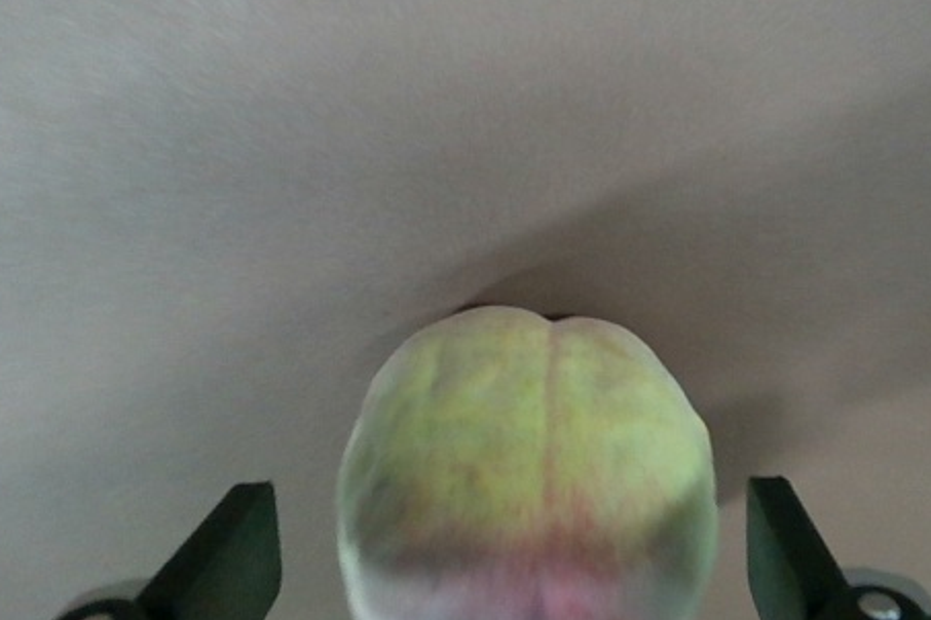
Is the peach positioned less than 0.72 in from the arm's fingertips? (Y/N) Answer: N.
